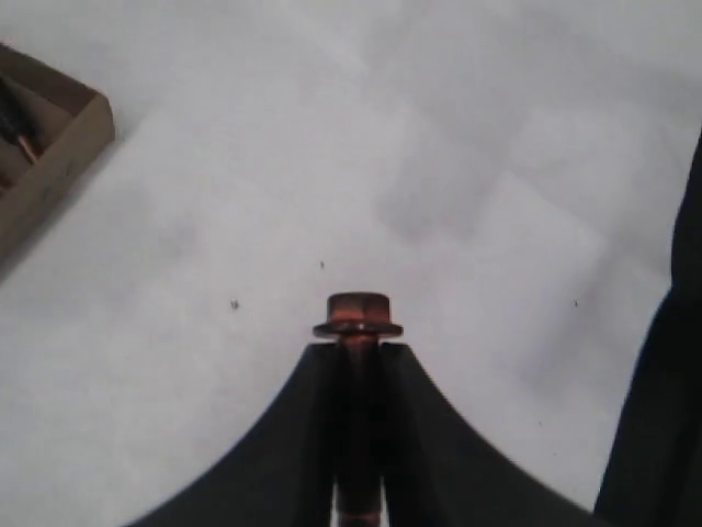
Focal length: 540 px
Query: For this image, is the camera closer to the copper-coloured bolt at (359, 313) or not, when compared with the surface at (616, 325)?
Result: Yep.
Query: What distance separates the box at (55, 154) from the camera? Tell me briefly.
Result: 30.1 cm, roughly.
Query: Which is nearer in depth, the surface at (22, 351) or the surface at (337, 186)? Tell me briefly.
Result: the surface at (22, 351)
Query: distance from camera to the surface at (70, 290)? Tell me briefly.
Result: About 32.5 cm.
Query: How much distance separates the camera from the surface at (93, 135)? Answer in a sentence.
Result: The surface at (93, 135) sits about 33.2 cm away.
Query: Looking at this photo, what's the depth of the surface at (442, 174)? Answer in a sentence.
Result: The surface at (442, 174) sits about 43.5 cm away.
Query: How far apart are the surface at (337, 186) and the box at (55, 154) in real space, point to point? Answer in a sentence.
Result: They're about 18.3 cm apart.
